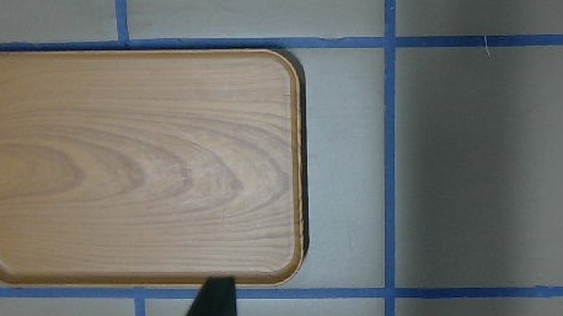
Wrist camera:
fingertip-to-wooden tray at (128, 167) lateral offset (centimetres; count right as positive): -23.2
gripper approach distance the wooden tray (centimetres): 37.0
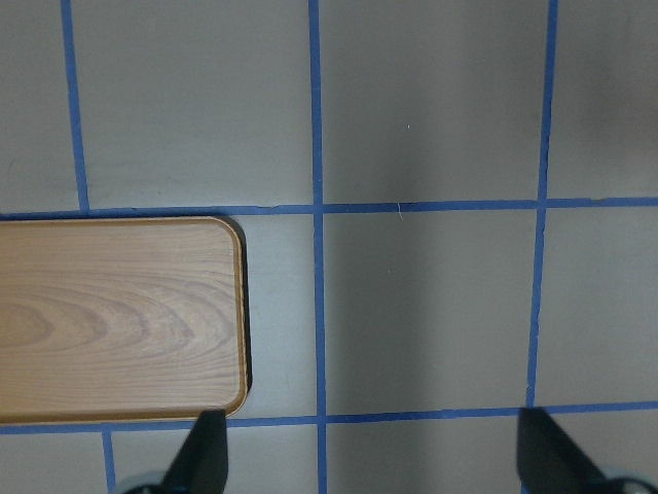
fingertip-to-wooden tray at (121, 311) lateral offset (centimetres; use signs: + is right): -23.9
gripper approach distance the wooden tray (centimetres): 35.0
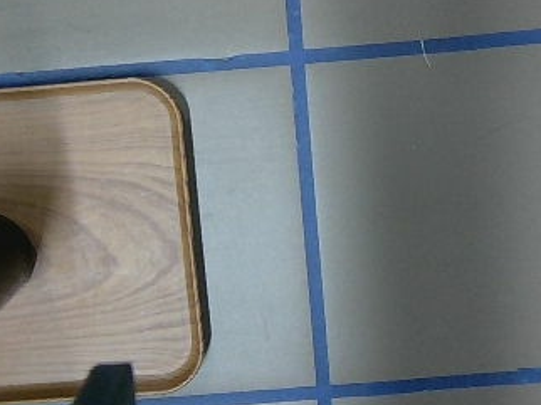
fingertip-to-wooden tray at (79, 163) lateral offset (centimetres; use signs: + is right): -17.2
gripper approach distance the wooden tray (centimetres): 38.3
